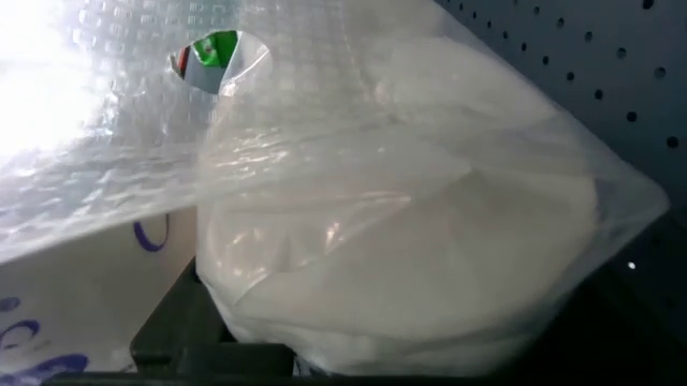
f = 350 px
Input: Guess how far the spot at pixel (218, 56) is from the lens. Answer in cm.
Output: 45.6 cm
